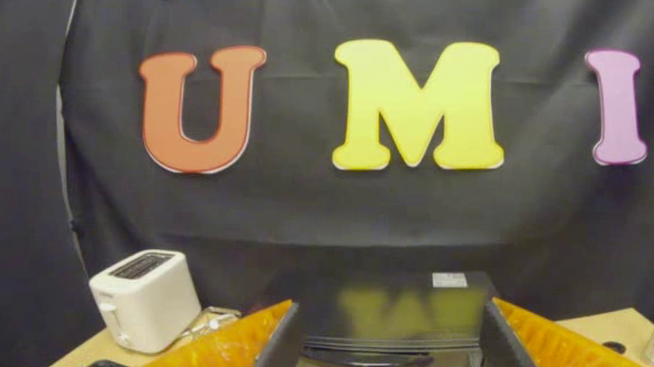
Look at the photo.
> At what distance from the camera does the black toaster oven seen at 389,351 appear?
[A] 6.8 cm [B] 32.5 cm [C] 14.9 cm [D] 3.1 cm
[B] 32.5 cm
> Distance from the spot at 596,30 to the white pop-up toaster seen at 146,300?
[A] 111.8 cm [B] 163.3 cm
[A] 111.8 cm
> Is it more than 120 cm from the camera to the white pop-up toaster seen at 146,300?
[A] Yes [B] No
[B] No
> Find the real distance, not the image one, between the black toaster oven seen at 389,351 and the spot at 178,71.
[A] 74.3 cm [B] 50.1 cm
[A] 74.3 cm
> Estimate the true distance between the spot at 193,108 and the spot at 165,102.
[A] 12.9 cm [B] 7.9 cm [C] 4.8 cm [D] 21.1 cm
[B] 7.9 cm
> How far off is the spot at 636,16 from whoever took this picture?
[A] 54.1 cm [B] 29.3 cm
[A] 54.1 cm
